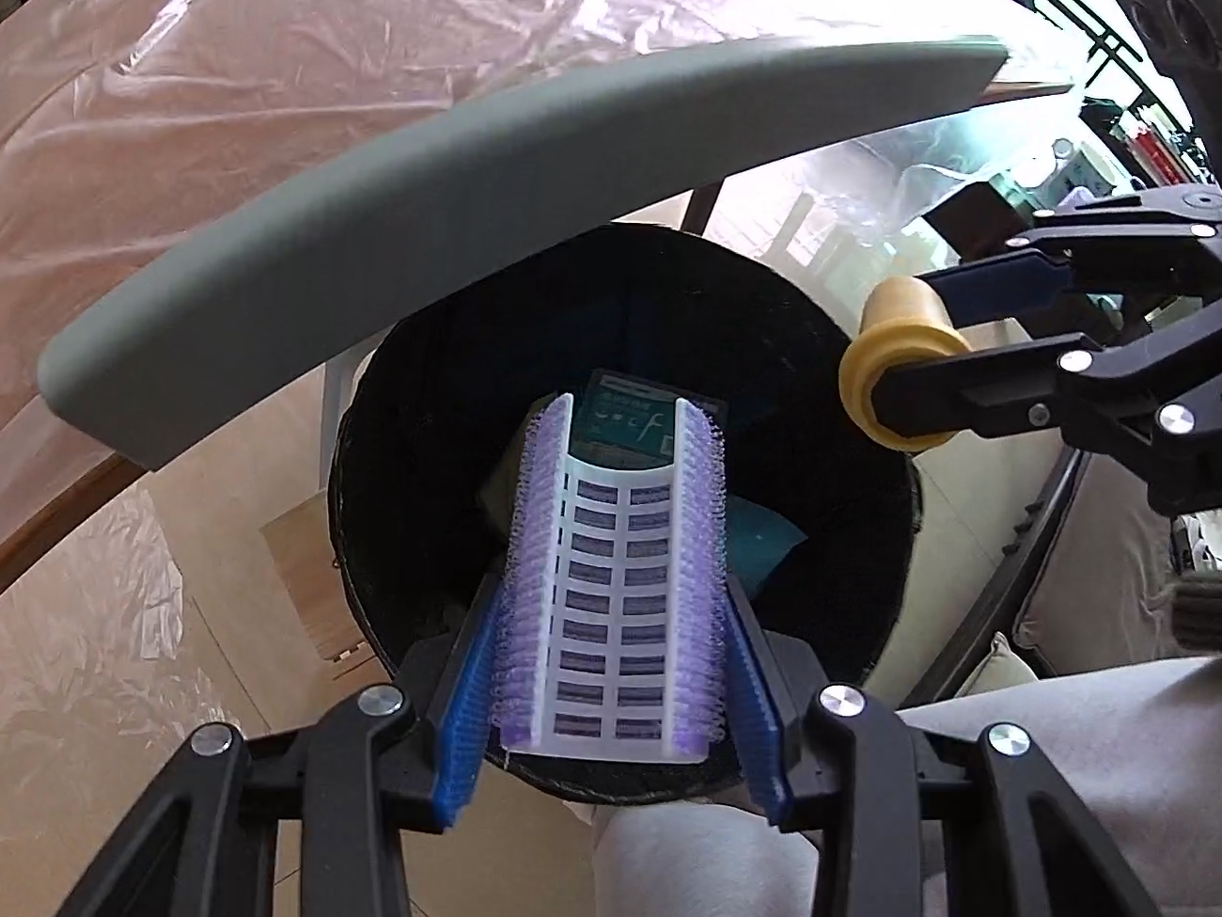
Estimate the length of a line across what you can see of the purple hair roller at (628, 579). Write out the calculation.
Actual size ~ 3.8 cm
Endpoints: (505, 574), (724, 583)
Apparent size = sqrt((724 - 505)**2 + (583 - 574)**2) = 219 px
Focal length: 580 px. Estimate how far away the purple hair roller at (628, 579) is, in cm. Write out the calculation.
Distance from the camera = focal length * actual size / apparent size = 580 * 3.8 / 219 = 10.1 cm
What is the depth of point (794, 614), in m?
0.26
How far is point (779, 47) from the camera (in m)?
0.10
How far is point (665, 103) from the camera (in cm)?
9.6
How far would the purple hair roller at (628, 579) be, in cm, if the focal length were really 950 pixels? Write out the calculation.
Distance from the camera = focal length * actual size / apparent size = 950 * 3.8 / 219 = 16.5 cm
